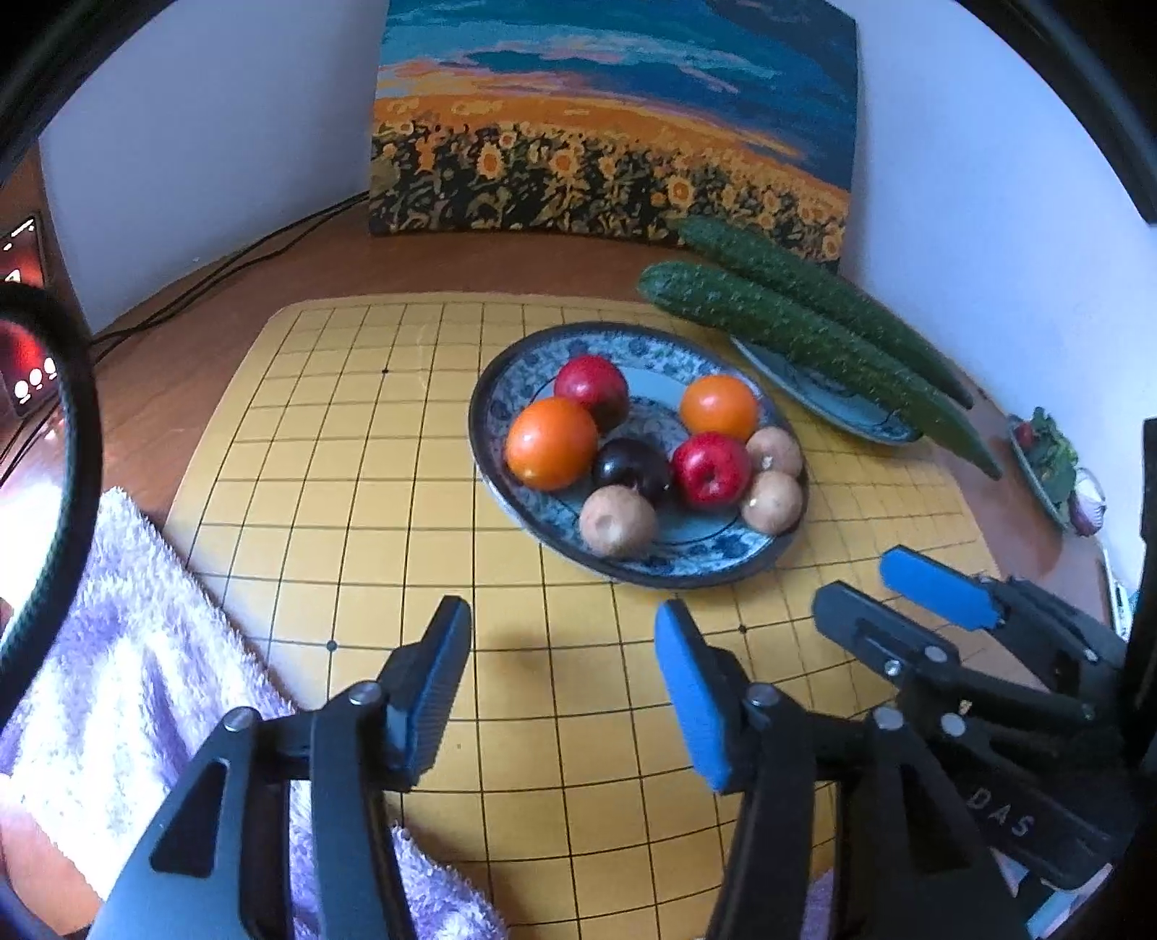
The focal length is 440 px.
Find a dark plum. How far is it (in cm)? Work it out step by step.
Position in the image: (631, 467)
Edges: (596, 456), (672, 480)
Apparent size = √((672 - 596)² + (480 - 456)²) = 80 px
Actual size ≈ 2.8 cm
Depth = focal length · actual size / apparent size = 440 · 2.8 / 80 = 15.4 cm
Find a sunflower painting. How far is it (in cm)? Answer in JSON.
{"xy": [615, 124], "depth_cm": 28.3}
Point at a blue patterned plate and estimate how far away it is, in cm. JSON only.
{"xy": [507, 377], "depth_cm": 19.0}
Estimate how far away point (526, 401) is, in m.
0.191
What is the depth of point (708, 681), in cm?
7.8
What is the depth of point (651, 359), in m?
0.222
